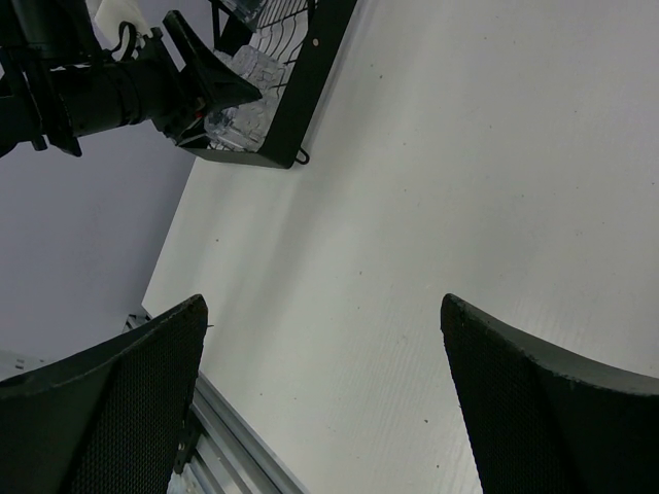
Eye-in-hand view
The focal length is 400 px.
Please verify whether the lens is less than 0.04 m from the spot at column 558, row 356.
[1] No
[2] Yes
[1] No
How far from the table located at column 412, row 154 is the spot at column 530, row 410?
[1] 0.335 m
[2] 0.484 m
[3] 0.231 m
[1] 0.335 m
Would you say the spot at column 157, row 19 or the spot at column 425, row 207 is farther from the camera?
[1] the spot at column 425, row 207
[2] the spot at column 157, row 19
[2] the spot at column 157, row 19
In this picture, how far from the camera is the table located at column 412, row 154?
[1] 0.682 m
[2] 0.391 m
[3] 1.187 m
[2] 0.391 m
Figure out whether the spot at column 608, row 427 or the spot at column 481, row 74 is nearer the camera.
[1] the spot at column 481, row 74
[2] the spot at column 608, row 427
[2] the spot at column 608, row 427
Depth reading at the spot at column 530, row 410?
[1] 0.044 m
[2] 0.013 m
[3] 0.083 m
[4] 0.024 m
[3] 0.083 m
If you measured straight from the spot at column 481, row 74 to the spot at column 157, row 19 with a ruler, what would you get?
[1] 0.677 m
[2] 1.249 m
[3] 0.366 m
[1] 0.677 m
